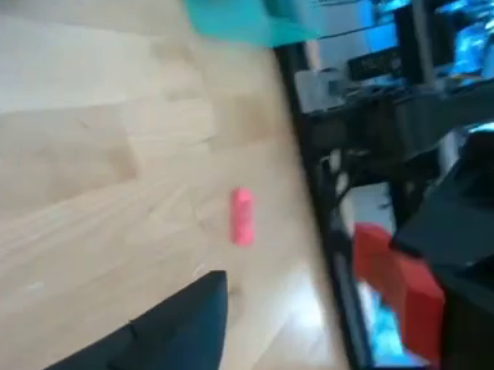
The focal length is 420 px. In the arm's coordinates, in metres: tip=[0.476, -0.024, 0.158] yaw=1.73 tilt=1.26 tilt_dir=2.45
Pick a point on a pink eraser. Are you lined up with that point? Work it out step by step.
Pink eraser: at (242, 229)
Where the gripper would land, going straight down: (330, 291)
Error right in the picture ≈ 0.211 m, ignoring height (the point only appears left of the landing spot because of the viewpoint)
Error up in the picture ≈ 0.096 m
Picture right, in the arm's axes = (cos(yaw), sin(yaw)) = (cos(1.73), sin(1.73)) = (-0.159, 0.987)
Picture up, in the arm's axes = (-sin(yaw), cos(yaw)) = (-0.987, -0.159)
Move = error right · picture right + error up · picture up = 0.211 · (-0.159, 0.987) + 0.096 · (-0.987, -0.159) = (-0.128, 0.193) m
Target = tip + move = (0.476, -0.024) + (-0.128, 0.193) = (0.348, 0.169) m
Distance to move = √((-0.128)² + 0.193²) = 0.232 m
Lined up (within 0.02 m)? 0.232 ≥ 0.02, so no
